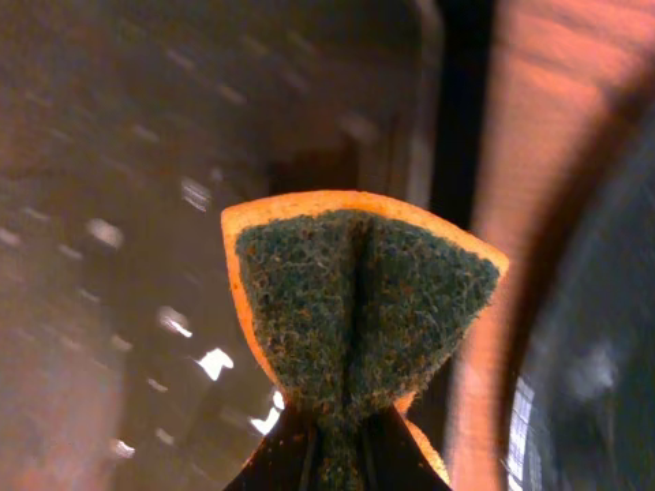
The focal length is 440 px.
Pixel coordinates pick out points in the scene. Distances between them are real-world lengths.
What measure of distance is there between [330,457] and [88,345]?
0.377 ft

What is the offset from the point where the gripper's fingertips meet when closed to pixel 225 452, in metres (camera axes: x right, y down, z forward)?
(-0.038, 0.042, 0.067)

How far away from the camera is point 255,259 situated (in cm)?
8.3

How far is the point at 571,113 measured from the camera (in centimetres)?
15.3

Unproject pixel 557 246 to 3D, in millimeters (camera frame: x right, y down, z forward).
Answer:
(83, 0, 157)

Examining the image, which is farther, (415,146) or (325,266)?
(415,146)

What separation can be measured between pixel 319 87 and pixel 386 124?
0.025 meters

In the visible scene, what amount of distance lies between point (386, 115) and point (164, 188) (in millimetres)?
77

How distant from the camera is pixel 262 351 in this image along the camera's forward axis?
0.080 meters

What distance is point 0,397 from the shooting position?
0.155 metres

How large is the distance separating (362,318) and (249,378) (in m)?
0.090

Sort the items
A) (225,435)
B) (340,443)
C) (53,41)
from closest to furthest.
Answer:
(340,443) → (53,41) → (225,435)

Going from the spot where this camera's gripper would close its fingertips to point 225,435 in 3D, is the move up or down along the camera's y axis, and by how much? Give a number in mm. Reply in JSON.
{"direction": "down", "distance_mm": 35}

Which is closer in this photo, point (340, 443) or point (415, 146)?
point (340, 443)

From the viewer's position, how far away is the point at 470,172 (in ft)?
0.496

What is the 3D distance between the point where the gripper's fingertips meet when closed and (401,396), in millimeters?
23

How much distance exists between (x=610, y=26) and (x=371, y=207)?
128mm

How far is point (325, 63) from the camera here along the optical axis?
0.142 m

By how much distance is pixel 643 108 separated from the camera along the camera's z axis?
0.153 m

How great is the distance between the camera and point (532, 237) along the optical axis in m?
0.156

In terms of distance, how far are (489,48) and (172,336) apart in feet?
0.476

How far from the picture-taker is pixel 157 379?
157 millimetres

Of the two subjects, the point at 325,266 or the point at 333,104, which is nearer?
the point at 325,266

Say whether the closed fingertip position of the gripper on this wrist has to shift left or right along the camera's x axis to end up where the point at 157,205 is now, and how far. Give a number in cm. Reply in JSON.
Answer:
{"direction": "left", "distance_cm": 5.7}

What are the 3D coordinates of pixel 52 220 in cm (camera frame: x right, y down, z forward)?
(-9.0, -0.8, 14.6)

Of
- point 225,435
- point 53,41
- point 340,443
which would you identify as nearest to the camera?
point 340,443

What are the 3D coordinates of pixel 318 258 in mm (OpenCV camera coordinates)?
(-2, 2, 82)
